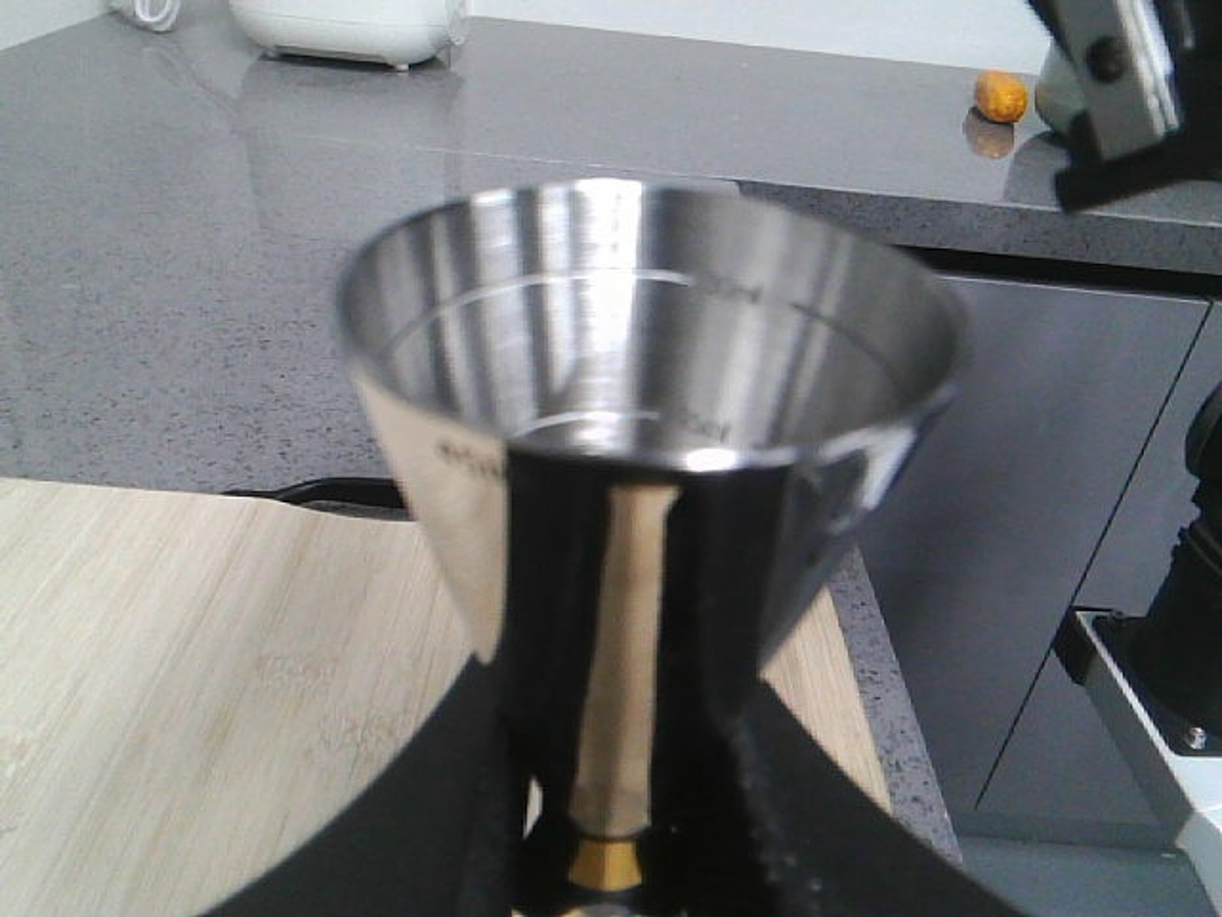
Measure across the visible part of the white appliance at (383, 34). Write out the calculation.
Real size ≈ 19.9 cm
Edge pixels: (249, 34), (463, 34)
Apparent size = 463 - 249 = 214 px
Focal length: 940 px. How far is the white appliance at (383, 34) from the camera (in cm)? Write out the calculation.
Depth = focal length · real size / apparent size = 940 · 19.9 / 214 = 87.4 cm
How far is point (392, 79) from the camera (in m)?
0.879
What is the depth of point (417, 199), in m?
0.612
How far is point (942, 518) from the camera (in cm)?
91.6
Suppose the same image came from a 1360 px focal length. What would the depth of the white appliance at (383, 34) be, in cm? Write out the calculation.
Depth = focal length · real size / apparent size = 1360 · 19.9 / 214 = 126.5 cm
